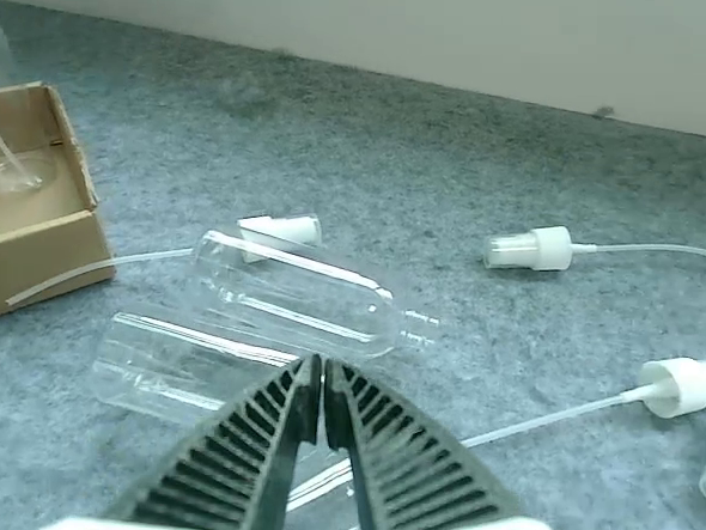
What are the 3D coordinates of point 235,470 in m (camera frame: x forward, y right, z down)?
(0.088, -0.019, 0.033)

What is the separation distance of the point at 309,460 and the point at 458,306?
105mm

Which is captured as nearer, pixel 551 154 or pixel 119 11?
pixel 551 154

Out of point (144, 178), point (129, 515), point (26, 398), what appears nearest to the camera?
point (129, 515)

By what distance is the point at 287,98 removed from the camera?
41.0 cm

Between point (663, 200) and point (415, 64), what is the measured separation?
0.213 m

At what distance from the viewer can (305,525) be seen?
0.618 feet

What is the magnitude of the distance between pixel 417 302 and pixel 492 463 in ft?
0.279

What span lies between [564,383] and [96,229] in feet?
0.715

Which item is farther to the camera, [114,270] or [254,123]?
[254,123]

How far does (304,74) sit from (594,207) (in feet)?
0.817

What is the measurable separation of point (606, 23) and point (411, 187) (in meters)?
0.183

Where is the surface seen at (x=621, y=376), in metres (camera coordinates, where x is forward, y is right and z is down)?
(0.236, 0.118, 0.049)

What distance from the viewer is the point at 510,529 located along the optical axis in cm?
7.2

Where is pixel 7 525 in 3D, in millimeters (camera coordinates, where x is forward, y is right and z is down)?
(185, -118, 89)

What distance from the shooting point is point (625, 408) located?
0.737ft

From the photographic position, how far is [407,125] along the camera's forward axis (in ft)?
1.274

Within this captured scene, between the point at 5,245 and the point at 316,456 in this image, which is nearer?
the point at 316,456

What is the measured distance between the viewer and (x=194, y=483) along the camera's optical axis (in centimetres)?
8.3

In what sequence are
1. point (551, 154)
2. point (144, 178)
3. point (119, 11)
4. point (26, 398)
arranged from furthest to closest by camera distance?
1. point (119, 11)
2. point (551, 154)
3. point (144, 178)
4. point (26, 398)

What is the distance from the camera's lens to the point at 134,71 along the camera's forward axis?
0.435 meters

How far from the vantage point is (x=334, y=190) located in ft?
1.079

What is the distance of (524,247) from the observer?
27.2cm
